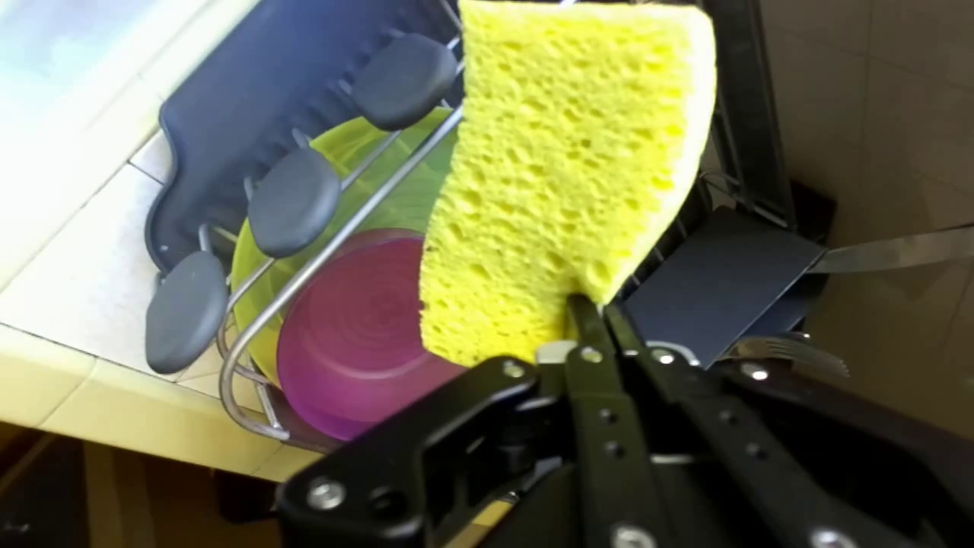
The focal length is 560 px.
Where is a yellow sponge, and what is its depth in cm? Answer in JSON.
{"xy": [590, 84], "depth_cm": 13.8}
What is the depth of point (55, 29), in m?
0.316
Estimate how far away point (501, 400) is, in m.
0.111
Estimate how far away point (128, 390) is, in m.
0.342
